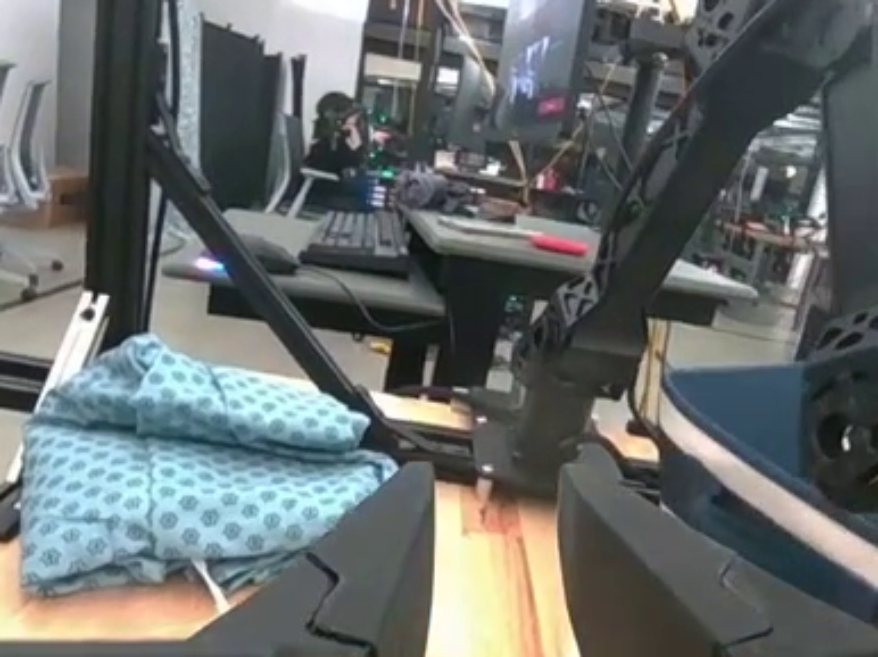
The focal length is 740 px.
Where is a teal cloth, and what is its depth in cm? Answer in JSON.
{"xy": [185, 462], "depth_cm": 44.8}
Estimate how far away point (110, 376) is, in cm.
49.6
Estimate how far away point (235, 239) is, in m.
0.55
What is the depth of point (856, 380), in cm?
30.0
